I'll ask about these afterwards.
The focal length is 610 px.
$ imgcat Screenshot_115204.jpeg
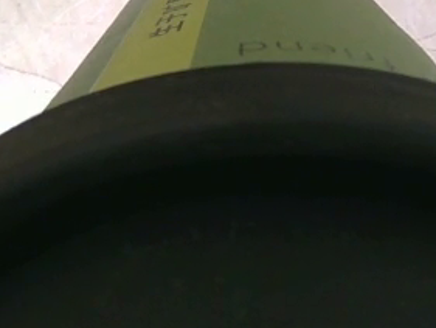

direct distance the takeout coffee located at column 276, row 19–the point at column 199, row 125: 3.1 cm
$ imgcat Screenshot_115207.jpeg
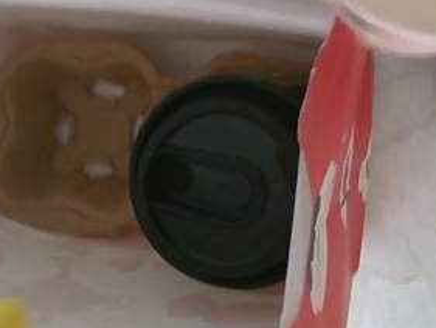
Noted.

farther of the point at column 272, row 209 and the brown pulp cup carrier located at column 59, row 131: the brown pulp cup carrier located at column 59, row 131
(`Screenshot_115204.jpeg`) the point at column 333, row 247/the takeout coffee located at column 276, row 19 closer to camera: the point at column 333, row 247
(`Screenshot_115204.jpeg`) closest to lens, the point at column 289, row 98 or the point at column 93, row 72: the point at column 289, row 98
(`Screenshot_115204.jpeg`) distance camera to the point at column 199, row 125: 4.8 cm
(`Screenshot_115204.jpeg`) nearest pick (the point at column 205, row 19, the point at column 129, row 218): the point at column 129, row 218
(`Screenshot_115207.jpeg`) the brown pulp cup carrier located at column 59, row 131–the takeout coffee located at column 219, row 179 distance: 17.7 cm
